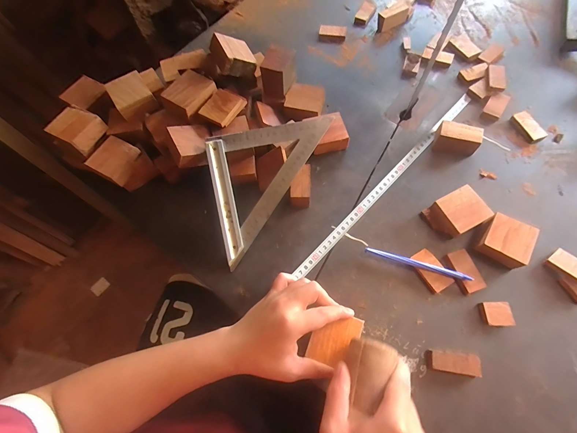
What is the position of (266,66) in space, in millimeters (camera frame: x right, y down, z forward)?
(-33, -233, 434)

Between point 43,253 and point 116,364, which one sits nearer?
point 116,364

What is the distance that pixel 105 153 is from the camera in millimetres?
416

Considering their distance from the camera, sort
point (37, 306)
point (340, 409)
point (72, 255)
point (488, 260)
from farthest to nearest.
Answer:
point (72, 255) → point (37, 306) → point (488, 260) → point (340, 409)

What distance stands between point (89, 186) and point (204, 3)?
0.926 metres

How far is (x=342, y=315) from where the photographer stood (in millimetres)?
328

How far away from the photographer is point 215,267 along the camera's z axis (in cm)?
39.7

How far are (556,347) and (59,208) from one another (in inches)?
62.55

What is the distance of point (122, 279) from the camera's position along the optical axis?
1283 millimetres

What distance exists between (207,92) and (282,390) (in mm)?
472

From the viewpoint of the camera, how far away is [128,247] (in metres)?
1.312

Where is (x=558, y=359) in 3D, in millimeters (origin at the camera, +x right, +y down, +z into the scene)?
(319, 169, 330)

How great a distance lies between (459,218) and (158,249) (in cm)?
129.0

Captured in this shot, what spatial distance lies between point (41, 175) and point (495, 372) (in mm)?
1502

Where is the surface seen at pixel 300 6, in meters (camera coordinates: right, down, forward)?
(0.026, -0.465, 0.617)

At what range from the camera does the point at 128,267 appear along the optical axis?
4.255ft

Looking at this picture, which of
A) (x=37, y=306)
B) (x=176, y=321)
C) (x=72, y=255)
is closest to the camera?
(x=176, y=321)

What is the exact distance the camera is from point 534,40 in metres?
0.546

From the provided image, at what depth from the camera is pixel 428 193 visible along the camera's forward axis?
42.7 centimetres

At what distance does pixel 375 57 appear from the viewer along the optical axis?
1.774 ft

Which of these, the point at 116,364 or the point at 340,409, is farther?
the point at 116,364

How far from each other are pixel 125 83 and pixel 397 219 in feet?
1.546

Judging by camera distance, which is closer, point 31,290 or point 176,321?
point 176,321
